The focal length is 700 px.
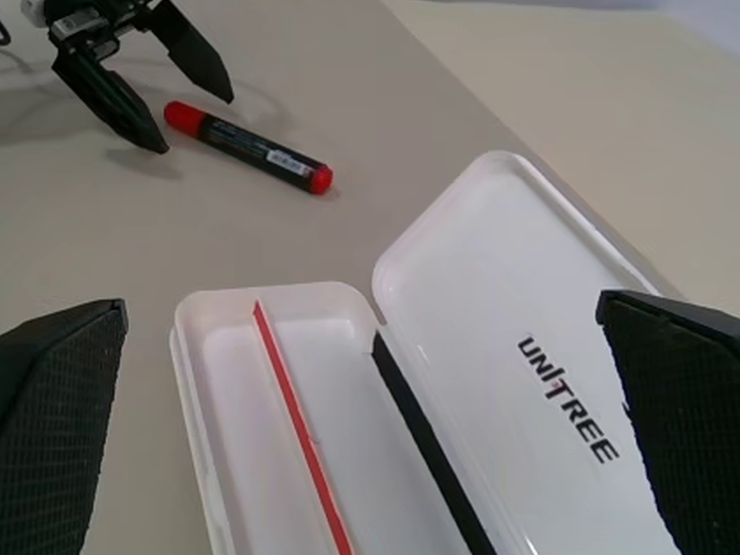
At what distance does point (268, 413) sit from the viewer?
276mm

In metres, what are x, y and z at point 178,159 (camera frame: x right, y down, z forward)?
(-0.116, -0.072, 0.413)

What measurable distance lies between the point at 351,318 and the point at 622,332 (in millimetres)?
225

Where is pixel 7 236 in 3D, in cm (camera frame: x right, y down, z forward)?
(-18.1, -2.0, 33.3)

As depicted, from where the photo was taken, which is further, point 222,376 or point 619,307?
point 222,376

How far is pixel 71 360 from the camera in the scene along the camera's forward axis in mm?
77

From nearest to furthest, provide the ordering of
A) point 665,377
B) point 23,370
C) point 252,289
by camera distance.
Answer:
point 23,370 → point 665,377 → point 252,289

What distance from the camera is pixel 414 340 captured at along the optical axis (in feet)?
0.935

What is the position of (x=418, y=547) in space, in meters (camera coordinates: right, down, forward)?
(0.016, 0.092, 0.241)

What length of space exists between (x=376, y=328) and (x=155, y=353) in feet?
0.311

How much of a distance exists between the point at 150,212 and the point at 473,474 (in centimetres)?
22.0

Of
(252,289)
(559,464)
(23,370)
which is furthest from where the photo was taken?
(252,289)

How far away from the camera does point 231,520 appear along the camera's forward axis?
0.239m

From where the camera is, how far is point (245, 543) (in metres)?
0.232

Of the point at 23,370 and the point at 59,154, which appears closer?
the point at 23,370

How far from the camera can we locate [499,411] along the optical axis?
25.5 cm

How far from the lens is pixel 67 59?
14.57 inches

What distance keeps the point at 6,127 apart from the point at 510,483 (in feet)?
1.168

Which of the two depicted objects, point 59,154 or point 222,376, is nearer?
point 222,376

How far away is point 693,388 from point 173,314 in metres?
0.262

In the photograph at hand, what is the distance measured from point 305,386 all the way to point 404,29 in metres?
0.487

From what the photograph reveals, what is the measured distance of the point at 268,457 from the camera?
260mm

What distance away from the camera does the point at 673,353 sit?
0.087m
